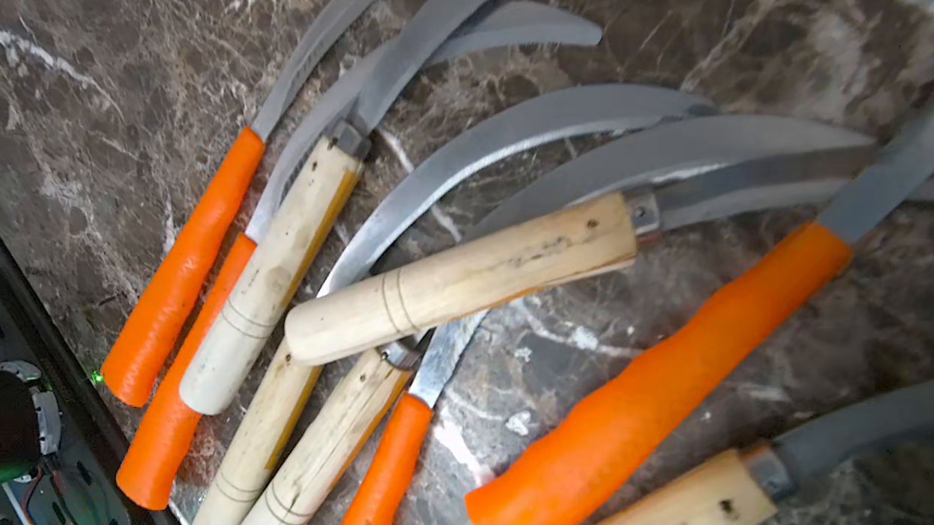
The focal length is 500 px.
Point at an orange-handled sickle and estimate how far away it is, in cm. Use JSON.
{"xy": [133, 365], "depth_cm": 25.5}
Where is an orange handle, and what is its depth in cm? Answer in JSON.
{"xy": [571, 471], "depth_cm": 17.4}
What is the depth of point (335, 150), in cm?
19.9
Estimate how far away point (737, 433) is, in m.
0.17
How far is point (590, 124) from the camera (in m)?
0.17
